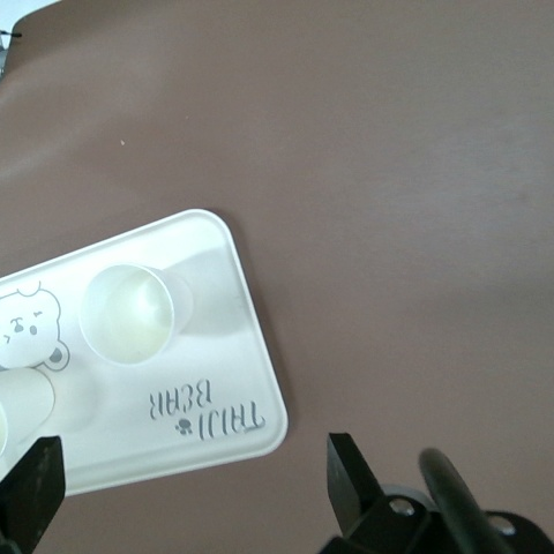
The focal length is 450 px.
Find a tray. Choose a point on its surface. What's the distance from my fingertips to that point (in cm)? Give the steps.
Where the fingertips would meet: pixel (195, 441), depth ≈ 16.4 cm
Tray: pixel (244, 346), depth ≈ 39.3 cm
Forward = object depth - fingertip depth = 39.3 - 16.4 = 22.9 cm
Right of the fingertips ≈ 2.8 cm
Down from the fingertips ≈ 0.0 cm
Total distance = √(forward² + right² + down²) = √(22.9² + 2.8² + 0.0²) = 23.1 cm
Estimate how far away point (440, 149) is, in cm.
35.2
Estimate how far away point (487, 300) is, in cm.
35.0
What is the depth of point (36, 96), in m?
0.42
